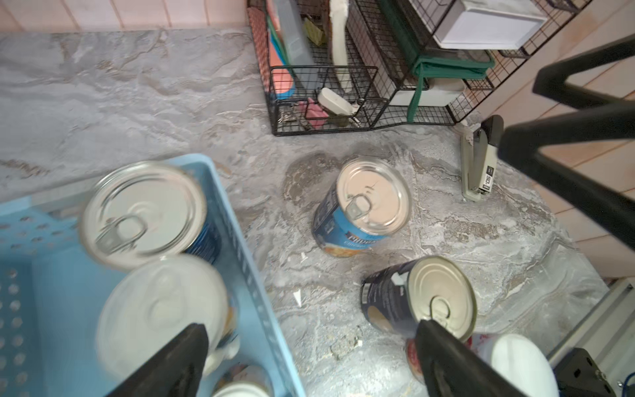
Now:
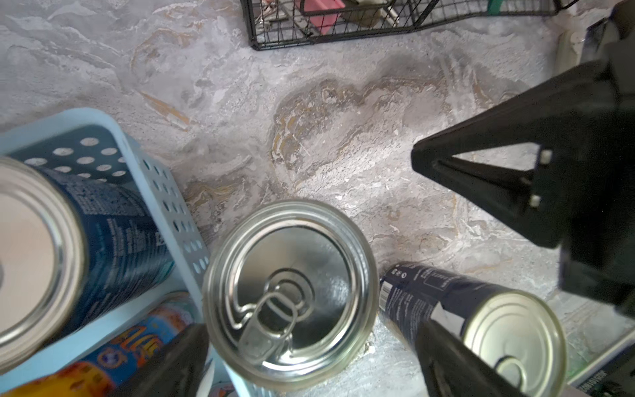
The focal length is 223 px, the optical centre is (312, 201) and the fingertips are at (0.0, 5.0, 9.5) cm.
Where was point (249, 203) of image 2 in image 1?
[267, 226]
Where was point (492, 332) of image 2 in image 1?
[426, 282]
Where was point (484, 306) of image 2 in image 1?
[418, 264]
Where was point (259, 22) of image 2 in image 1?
[279, 122]
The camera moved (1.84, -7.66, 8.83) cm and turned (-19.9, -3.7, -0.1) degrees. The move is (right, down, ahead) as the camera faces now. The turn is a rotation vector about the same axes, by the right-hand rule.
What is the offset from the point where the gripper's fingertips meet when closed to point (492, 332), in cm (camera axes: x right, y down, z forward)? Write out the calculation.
Same point in image 1: (426, 282)
Lens distortion: small
Corrected for the turn = (426, 282) rotated by (19.9, 3.7, 0.1) degrees = (437, 203)
Disparity in y = 203 - 332 = -129 px
Pixels from centre = 203 - 201 = 2 px
Depth = (focal length * move down - pixels from centre * move ahead) / disparity = (223 * (-7.66) - 2 * 8.83) / (-129) = (-1708.18 - 17.66) / (-129) = -1725.84 / (-129) = 13.4 cm
Right of the camera ~ 10.9 cm
Down from the camera ~ 7.4 cm
From the fingertips = (right, down, depth) - fingertips = (10.9, 7.4, 13.4) - (0.0, 5.0, 9.5) = (10.9, 2.4, 3.9) cm
Is that point where the fingertips would close? no
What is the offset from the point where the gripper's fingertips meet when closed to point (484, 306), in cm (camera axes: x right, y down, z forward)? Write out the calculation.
Same point in image 1: (418, 264)
Lens distortion: small
Corrected for the turn = (418, 264) rotated by (19.9, 3.7, 0.1) degrees = (432, 186)
Disparity in y = 186 - 306 = -120 px
Pixels from centre = 186 - 201 = -15 px
Depth = (focal length * move down - pixels from centre * move ahead) / disparity = (223 * (-7.66) - (-15) * 8.83) / (-120) = (-1708.18 - (-132.45)) / (-120) = -1575.73 / (-120) = 13.1 cm
Right of the camera ~ 10.2 cm
Down from the camera ~ 5.8 cm
From the fingertips = (right, down, depth) - fingertips = (10.2, 5.8, 13.1) - (0.0, 5.0, 9.5) = (10.2, 0.8, 3.6) cm
Is that point where the fingertips would close? no
